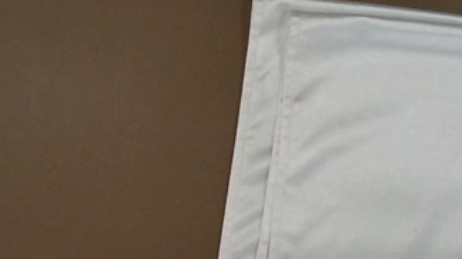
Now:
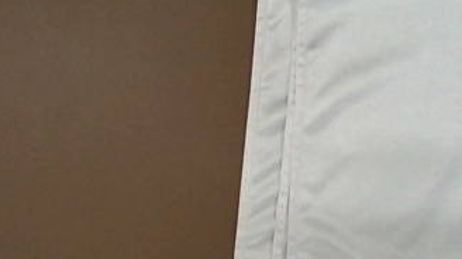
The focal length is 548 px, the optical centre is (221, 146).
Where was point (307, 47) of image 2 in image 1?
[293, 99]
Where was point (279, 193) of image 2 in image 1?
[259, 241]
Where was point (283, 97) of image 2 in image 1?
[268, 147]
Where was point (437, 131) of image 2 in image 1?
[417, 188]
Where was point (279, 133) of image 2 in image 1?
[262, 181]
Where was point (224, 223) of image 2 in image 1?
out of view
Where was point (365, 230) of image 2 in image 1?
out of view
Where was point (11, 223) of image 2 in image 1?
out of view
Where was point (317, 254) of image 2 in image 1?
out of view
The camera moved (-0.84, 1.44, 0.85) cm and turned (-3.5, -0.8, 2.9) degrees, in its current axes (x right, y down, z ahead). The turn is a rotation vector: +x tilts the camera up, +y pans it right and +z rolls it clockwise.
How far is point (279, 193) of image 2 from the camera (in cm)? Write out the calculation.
In image 1: (259, 241)
Lens distortion: small
Without the rotation = (259, 241) rotated by (3.5, 0.8, -2.9) degrees = (270, 205)
Parallax in y = 205 − 193 = 12 px
Pixels from centre = 205 − 146 = 59 px
Depth = (focal length × move down − pixels from centre × move ahead) ÷ parallax = (548 × 1.44 − 59 × 0.85) ÷ 12 = (789.12 − 50.15) ÷ 12 = 738.97 ÷ 12 = 61.6 cm
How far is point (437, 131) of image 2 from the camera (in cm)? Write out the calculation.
In image 1: (417, 188)
Lens distortion: small
Without the rotation = (417, 188) rotated by (3.5, 0.8, -2.9) degrees = (426, 144)
Parallax in y = 144 − 131 = 13 px
Pixels from centre = 144 − 146 = -2 px
Depth = (focal length × move down − pixels from centre × move ahead) ÷ parallax = (548 × 1.44 − (-2) × 0.85) ÷ 13 = (789.12 − (-1.7)) ÷ 13 = 790.82 ÷ 13 = 60.8 cm
